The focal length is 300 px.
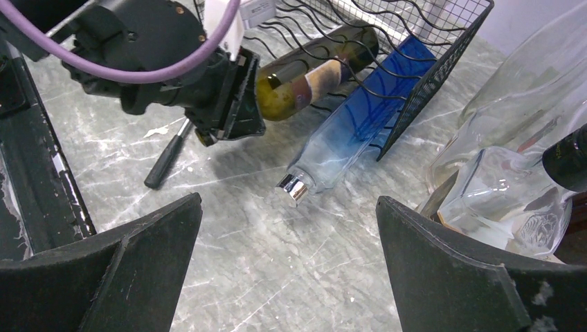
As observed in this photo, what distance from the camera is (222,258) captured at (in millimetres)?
359

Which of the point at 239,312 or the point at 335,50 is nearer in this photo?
the point at 239,312

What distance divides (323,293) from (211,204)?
178mm

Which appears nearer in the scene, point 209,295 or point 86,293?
point 86,293

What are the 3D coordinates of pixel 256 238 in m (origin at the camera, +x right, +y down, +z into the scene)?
(-0.053, 0.091, 0.372)

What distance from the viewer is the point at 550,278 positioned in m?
0.045

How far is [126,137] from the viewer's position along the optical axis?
431mm

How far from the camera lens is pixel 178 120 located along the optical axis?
448 mm

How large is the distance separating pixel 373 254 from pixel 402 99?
0.205 m

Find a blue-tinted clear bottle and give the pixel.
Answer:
(360, 124)

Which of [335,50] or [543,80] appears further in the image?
[335,50]

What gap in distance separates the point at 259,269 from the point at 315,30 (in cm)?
42.6

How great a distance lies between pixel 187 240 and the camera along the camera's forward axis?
0.434 feet

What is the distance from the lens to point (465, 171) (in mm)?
226

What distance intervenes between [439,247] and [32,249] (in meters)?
0.450

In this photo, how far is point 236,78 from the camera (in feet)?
1.007

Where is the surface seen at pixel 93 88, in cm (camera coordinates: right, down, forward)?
(-16.2, -6.0, 23.4)

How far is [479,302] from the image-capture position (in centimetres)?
6.3
